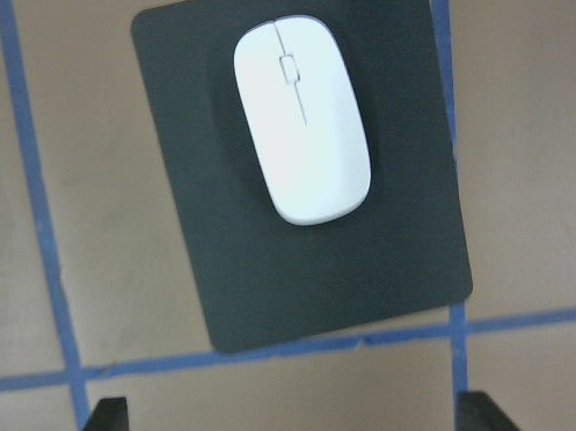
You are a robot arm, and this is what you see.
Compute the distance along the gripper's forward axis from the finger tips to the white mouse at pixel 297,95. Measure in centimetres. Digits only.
14.2
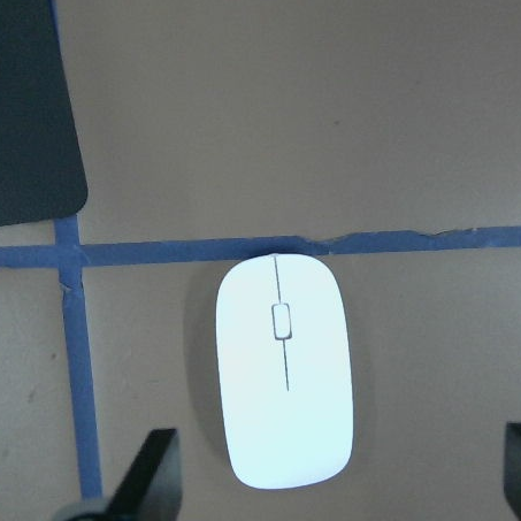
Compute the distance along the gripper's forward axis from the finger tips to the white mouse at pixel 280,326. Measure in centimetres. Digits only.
7.3
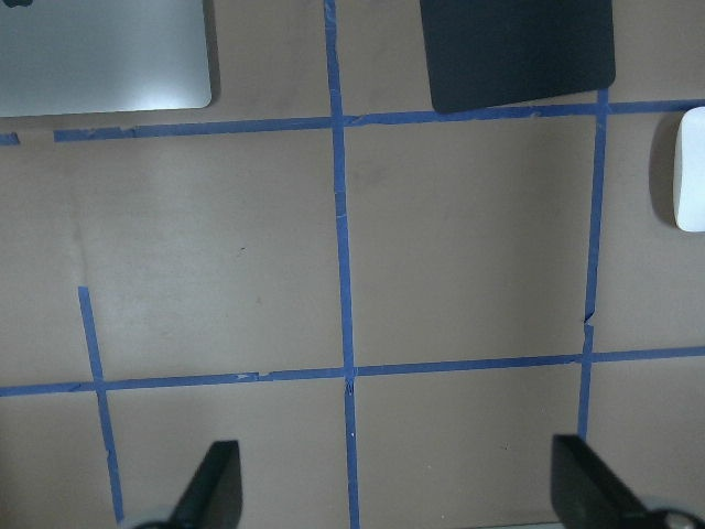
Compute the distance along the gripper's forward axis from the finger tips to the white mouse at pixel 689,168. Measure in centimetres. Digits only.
30.9
